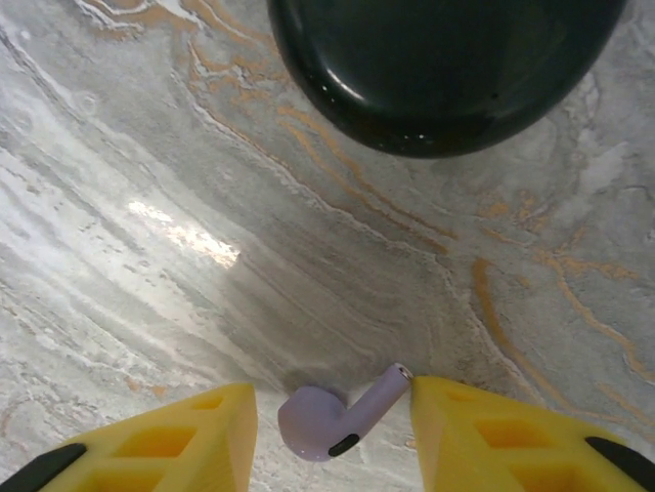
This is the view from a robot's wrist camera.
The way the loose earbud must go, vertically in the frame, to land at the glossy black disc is up.
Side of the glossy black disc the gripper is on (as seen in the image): left
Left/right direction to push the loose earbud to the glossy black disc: right.
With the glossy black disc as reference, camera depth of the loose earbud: farther.
